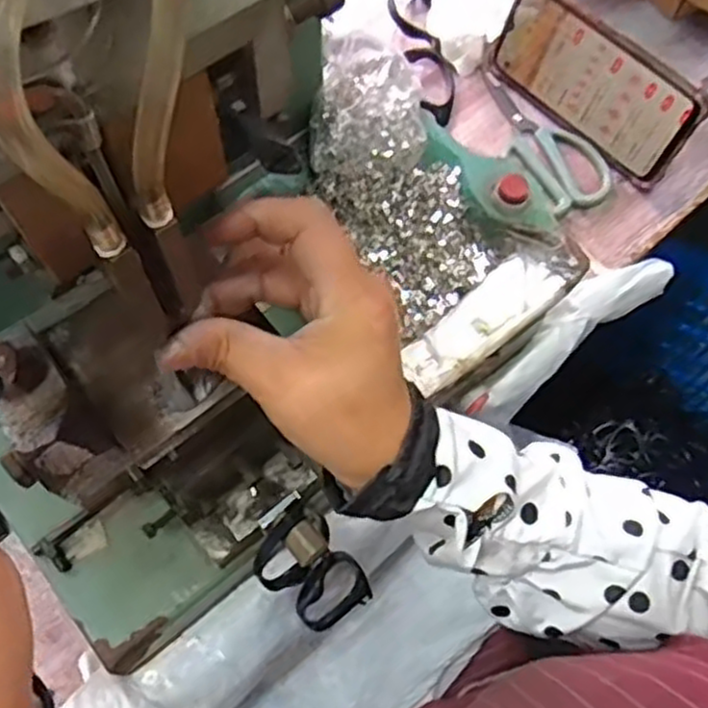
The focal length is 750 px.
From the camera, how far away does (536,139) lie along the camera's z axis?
588 mm

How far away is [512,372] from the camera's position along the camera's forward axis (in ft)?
1.68

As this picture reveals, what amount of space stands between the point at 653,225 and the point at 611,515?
30.1 centimetres

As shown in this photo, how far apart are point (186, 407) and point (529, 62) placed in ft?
1.41

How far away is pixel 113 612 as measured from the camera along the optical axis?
0.40 m

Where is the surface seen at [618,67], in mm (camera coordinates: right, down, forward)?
(188, -204, 537)

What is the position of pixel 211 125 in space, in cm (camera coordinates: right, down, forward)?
(-4.2, -6.7, 22.1)

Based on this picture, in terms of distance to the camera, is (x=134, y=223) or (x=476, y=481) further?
(x=476, y=481)

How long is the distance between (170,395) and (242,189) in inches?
8.37

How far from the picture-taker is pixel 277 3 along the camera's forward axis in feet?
0.67

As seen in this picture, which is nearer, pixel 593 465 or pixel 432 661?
pixel 432 661

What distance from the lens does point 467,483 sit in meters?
0.30

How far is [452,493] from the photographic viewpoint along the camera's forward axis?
0.30m

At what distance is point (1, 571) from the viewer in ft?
0.61

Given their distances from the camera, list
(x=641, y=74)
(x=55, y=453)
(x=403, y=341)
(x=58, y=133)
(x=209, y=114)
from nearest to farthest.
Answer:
1. (x=58, y=133)
2. (x=209, y=114)
3. (x=55, y=453)
4. (x=403, y=341)
5. (x=641, y=74)

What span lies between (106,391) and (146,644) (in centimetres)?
17.0

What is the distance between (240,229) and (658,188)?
438 mm

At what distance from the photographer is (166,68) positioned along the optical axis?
0.18m

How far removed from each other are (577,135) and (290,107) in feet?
0.79

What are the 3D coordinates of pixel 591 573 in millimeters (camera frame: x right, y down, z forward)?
(103, 95, 327)

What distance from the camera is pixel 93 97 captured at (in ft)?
0.61

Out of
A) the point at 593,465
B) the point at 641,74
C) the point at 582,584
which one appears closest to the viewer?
the point at 582,584

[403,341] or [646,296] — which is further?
[646,296]
